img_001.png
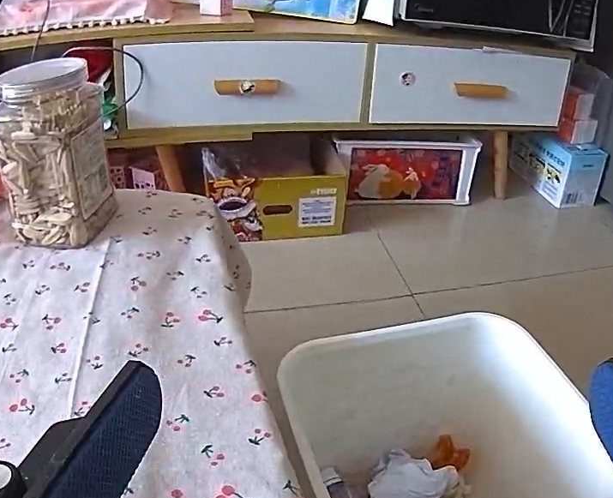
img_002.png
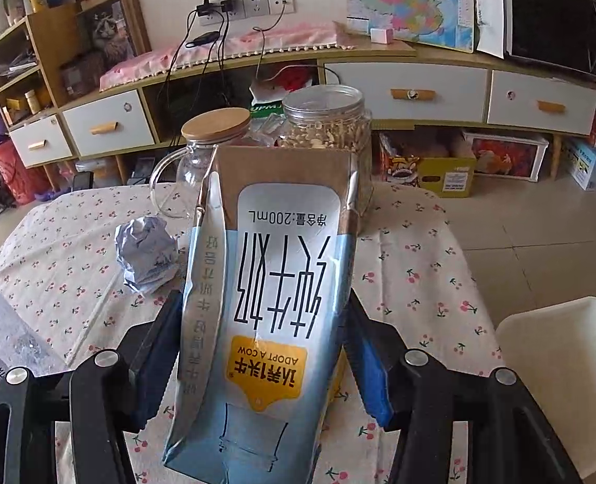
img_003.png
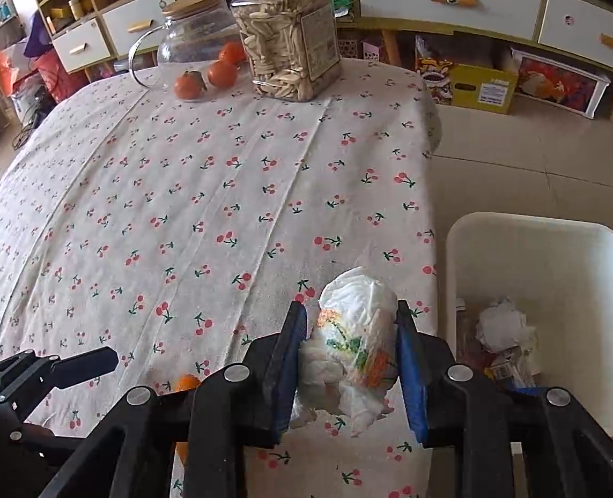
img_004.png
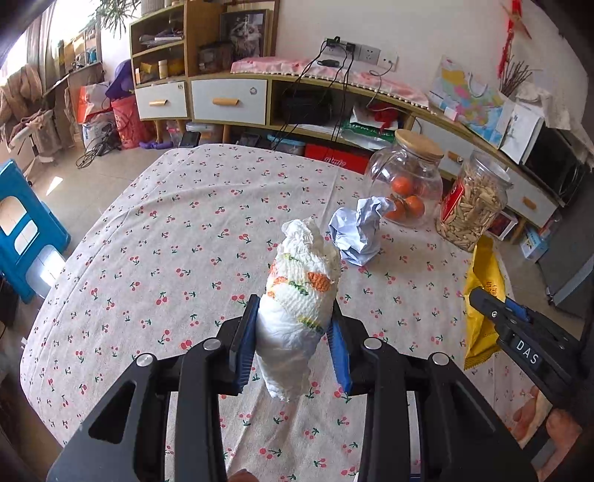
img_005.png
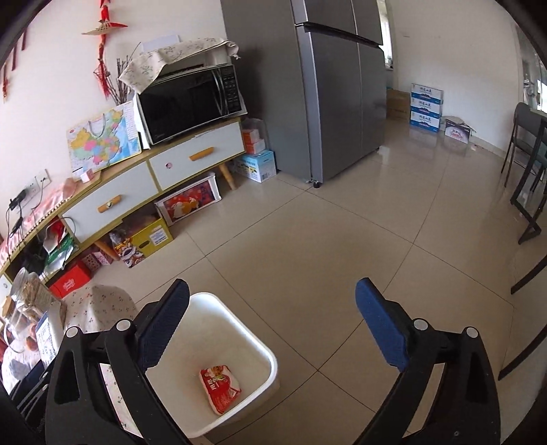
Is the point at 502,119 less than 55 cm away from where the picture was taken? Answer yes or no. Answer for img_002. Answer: No.
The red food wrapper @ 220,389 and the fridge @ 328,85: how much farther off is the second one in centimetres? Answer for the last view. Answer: 38.2 cm.
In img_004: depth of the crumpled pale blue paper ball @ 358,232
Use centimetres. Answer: 24.5 cm.
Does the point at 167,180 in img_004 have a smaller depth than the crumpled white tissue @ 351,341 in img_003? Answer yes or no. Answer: No.
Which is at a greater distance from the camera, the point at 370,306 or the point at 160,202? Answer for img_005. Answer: The point at 160,202.
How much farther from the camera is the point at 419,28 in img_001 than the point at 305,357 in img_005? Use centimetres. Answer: 52.9 cm.
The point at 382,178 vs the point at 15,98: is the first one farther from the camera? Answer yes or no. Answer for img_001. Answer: Yes.
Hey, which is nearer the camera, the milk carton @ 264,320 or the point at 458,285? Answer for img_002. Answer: The milk carton @ 264,320.
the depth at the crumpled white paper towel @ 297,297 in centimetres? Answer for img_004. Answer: 9.5 cm.
